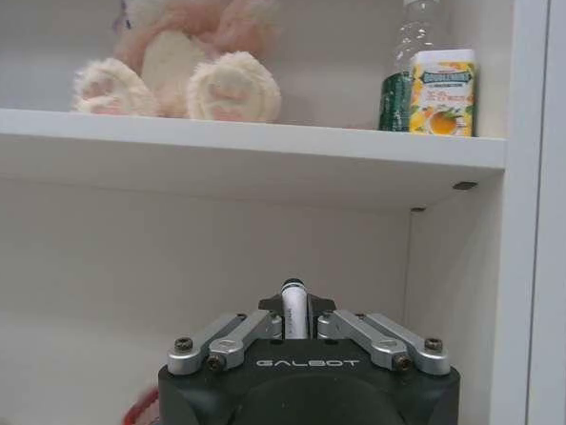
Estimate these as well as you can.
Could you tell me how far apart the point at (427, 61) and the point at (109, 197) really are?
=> Somewhere around 16.3in.
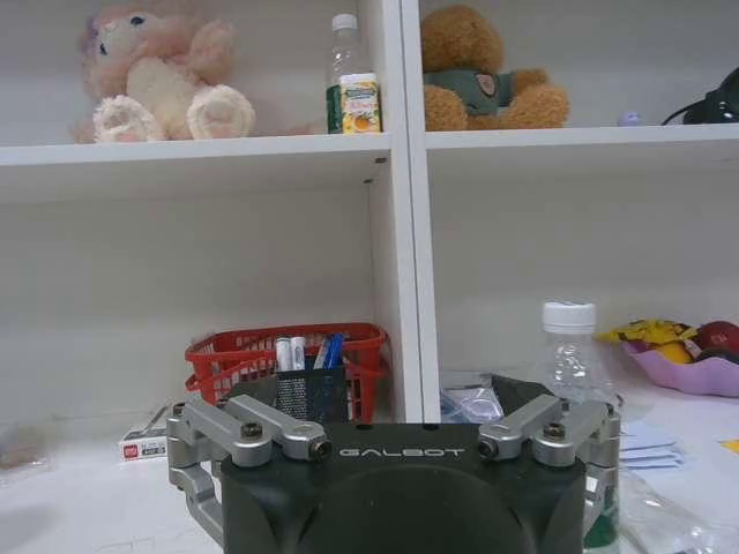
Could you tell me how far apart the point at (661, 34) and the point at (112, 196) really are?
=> Somewhere around 35.8in.
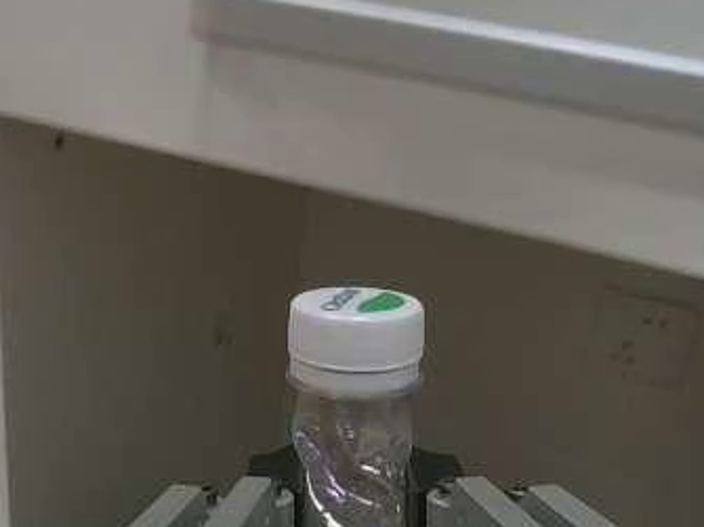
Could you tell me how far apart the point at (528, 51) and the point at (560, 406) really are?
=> Somewhere around 24.4in.
